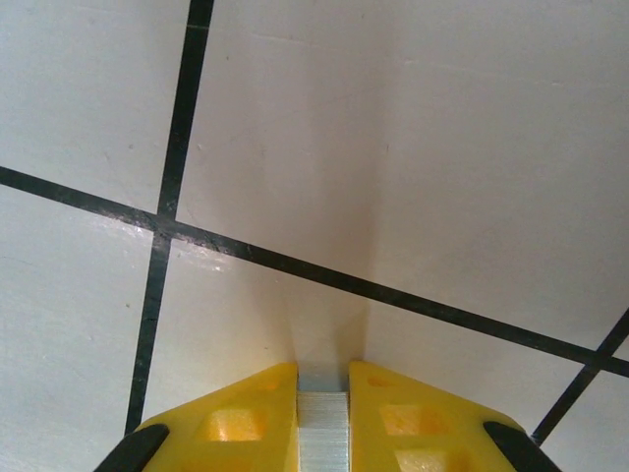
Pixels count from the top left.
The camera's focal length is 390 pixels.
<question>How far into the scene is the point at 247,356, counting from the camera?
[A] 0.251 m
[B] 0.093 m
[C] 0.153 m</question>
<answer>B</answer>
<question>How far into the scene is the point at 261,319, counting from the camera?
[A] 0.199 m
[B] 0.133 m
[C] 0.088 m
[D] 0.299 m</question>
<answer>C</answer>
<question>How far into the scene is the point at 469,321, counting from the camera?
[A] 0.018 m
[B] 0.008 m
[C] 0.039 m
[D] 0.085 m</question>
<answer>D</answer>
